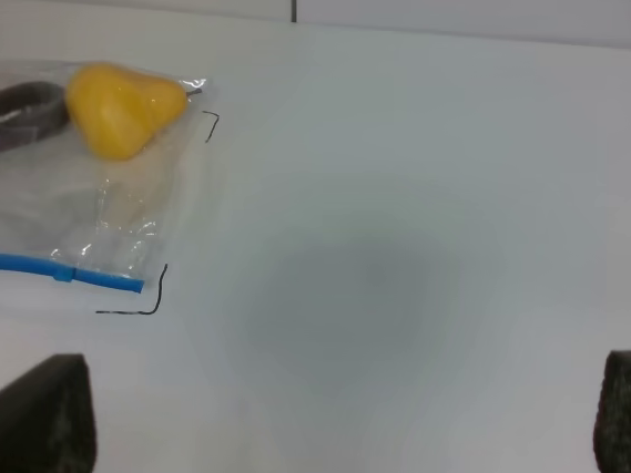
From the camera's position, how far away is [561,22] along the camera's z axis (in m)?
0.636

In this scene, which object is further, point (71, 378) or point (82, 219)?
point (82, 219)

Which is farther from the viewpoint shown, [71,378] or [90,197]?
[90,197]

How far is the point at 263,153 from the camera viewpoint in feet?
1.831

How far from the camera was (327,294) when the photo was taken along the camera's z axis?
0.460 meters

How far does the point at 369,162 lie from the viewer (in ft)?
1.790

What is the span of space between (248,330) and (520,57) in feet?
1.257

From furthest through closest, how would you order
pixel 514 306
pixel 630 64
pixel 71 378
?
pixel 630 64
pixel 514 306
pixel 71 378

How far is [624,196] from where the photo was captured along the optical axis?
1.663 feet

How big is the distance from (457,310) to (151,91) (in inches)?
10.83

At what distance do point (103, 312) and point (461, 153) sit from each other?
0.997ft

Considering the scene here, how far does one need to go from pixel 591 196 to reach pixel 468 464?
0.240 m

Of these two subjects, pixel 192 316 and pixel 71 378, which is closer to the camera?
pixel 71 378

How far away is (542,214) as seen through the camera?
499mm

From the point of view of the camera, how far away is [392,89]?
0.608 m

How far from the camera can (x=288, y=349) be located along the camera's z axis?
1.416ft

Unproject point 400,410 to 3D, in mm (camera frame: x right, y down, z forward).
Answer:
(51, 104, 400)

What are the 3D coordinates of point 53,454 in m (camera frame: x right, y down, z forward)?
(-0.040, 0.034, 0.105)

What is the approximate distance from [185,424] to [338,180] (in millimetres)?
227

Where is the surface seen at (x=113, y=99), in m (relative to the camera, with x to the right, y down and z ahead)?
(-0.146, -0.100, 0.488)

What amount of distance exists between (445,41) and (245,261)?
1.072ft

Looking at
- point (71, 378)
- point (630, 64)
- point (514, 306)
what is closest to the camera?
point (71, 378)

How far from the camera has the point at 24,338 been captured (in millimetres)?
448
